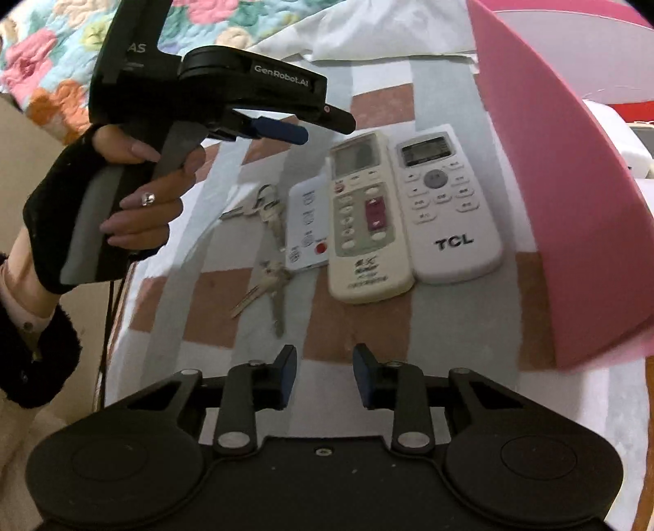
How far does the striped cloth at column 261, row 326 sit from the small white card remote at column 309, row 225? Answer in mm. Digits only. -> 84
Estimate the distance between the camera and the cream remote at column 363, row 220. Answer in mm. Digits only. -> 191
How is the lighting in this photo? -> Bright enough to see clearly
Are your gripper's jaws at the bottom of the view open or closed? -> Open
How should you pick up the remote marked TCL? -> Grip it gently by its sides so that you don't press any of the buttons.
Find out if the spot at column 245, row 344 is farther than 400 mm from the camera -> No
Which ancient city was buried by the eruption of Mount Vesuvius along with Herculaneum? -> Pompeii was buried along with Herculaneum when Vesuvius erupted in AD 79.
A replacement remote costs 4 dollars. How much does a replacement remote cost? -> A replacement remote costs 4 dollars.
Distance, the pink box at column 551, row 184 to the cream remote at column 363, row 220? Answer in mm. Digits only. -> 117
